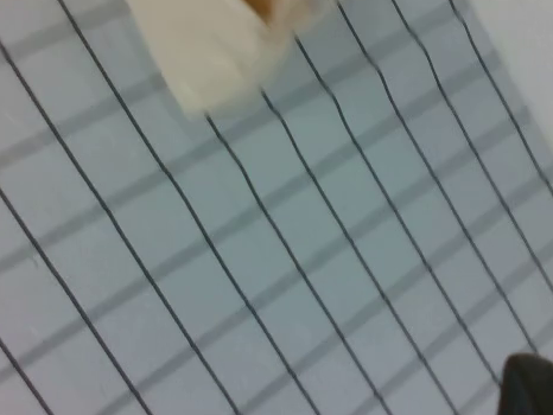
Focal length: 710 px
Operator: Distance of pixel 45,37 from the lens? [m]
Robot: 0.396 m
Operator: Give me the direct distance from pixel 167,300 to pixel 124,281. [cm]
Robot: 2.9 cm
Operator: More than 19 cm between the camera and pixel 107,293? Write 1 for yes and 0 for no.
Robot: 1
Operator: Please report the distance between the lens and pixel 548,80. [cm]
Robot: 55.8 cm
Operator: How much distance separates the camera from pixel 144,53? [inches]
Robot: 16.6 in
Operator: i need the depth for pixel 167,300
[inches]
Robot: 16.6 in
